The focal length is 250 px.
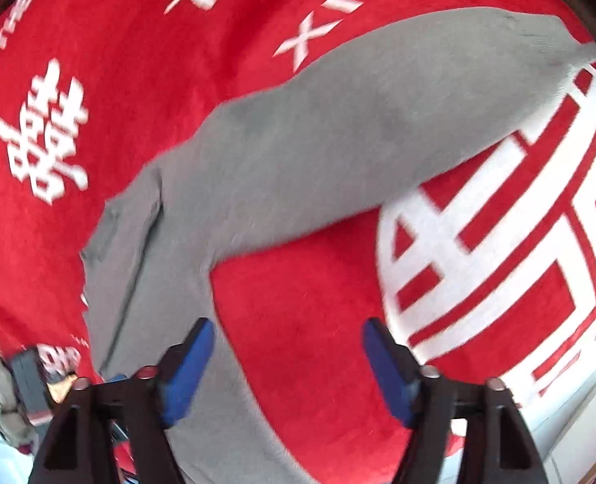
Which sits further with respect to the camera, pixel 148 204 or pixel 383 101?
pixel 148 204

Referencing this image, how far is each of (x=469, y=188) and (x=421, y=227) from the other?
3.8 centimetres

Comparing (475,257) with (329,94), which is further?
(329,94)

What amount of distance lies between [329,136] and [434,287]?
12.0 centimetres

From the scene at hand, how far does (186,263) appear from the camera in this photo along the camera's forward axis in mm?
203

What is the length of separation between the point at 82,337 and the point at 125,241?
53.6 centimetres

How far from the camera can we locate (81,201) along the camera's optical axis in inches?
11.30

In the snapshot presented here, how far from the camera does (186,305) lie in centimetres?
19.7

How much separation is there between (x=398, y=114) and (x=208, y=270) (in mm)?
179

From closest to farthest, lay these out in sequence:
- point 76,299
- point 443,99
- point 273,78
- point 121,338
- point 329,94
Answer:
point 443,99
point 329,94
point 273,78
point 121,338
point 76,299

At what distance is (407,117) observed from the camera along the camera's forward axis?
0.417ft

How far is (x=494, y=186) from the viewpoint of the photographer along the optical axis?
102 millimetres

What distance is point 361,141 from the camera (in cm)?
14.8

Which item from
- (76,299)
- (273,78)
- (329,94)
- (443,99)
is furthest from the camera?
(76,299)

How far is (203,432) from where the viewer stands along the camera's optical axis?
18.0 cm

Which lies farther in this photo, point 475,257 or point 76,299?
point 76,299

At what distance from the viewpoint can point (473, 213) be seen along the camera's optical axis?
11.2cm

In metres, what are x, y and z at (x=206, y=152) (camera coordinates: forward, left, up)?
(0.208, 0.083, 0.083)

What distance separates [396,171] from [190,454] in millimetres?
338

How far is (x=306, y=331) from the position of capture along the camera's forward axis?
0.527 ft

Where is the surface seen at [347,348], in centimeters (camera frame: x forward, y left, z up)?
(15.1, -3.3, -6.9)

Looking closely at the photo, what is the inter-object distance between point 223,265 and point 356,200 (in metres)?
0.113

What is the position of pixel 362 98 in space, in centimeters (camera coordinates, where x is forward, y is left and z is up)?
(14.5, -4.4, 9.7)
